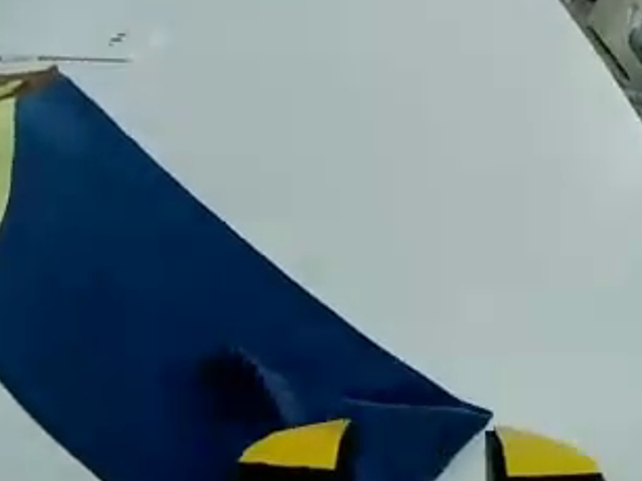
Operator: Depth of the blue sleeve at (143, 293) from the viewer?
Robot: 0.187 m
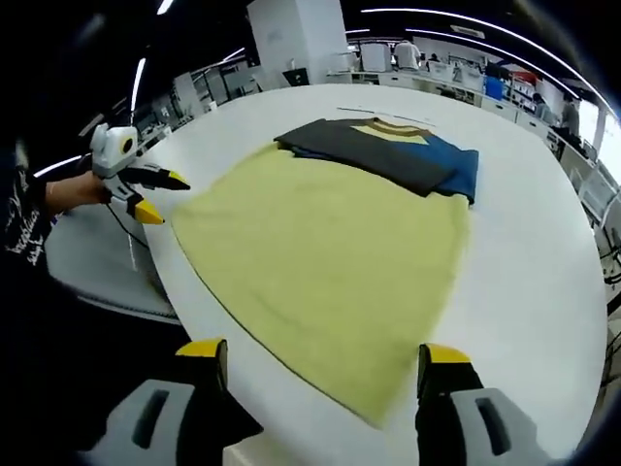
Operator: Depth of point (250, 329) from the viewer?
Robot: 0.144 m
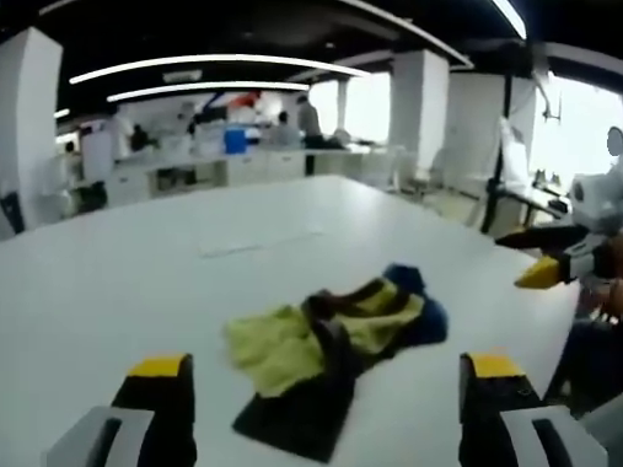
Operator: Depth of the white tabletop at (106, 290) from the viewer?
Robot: 0.373 m
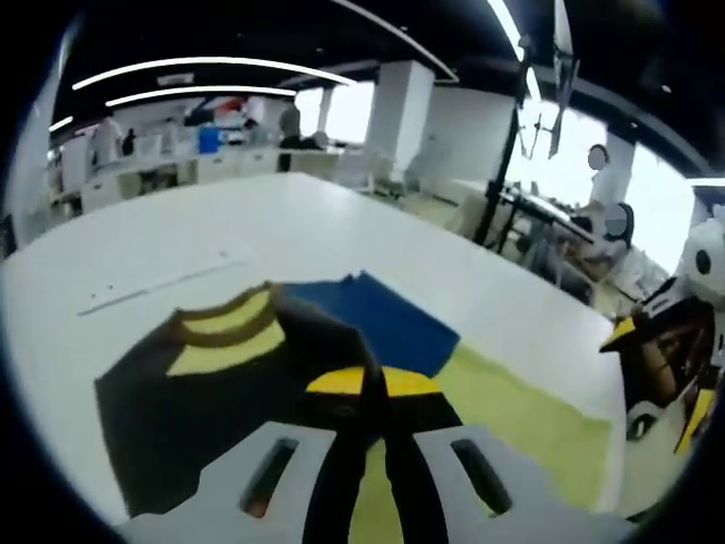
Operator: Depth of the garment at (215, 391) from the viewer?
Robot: 0.139 m
